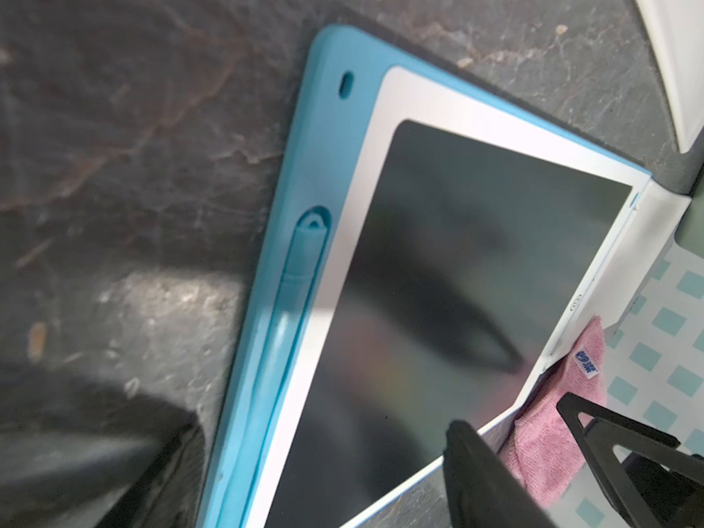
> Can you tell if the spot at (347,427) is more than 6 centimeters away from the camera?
Yes
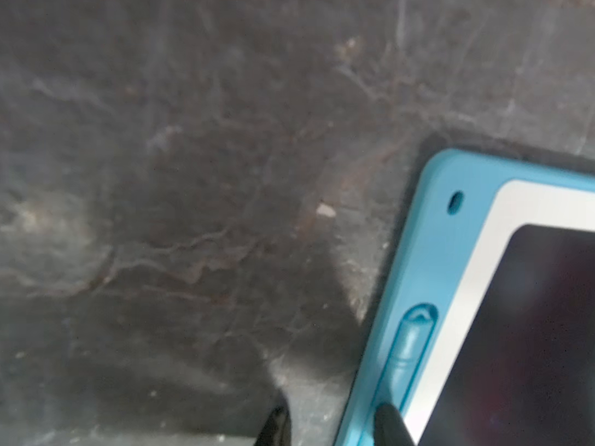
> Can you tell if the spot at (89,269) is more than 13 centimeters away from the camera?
No
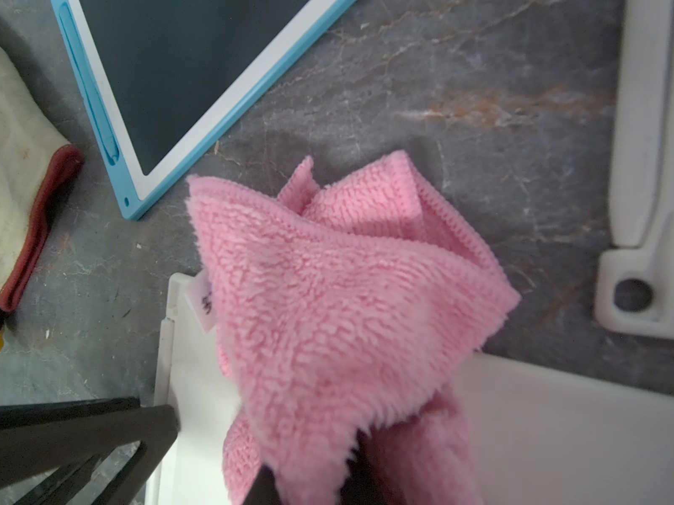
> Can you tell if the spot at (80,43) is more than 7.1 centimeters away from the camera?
Yes
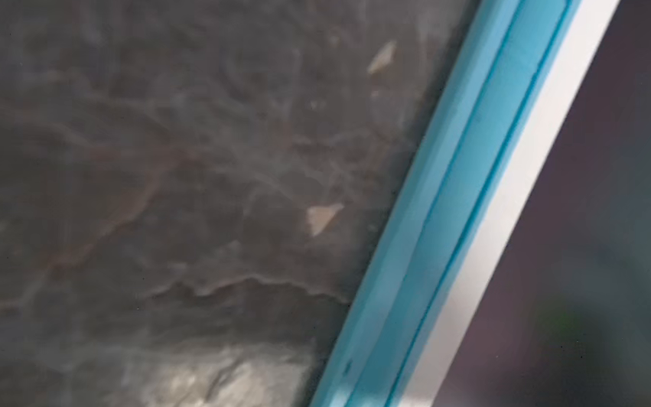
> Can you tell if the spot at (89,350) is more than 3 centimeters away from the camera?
Yes
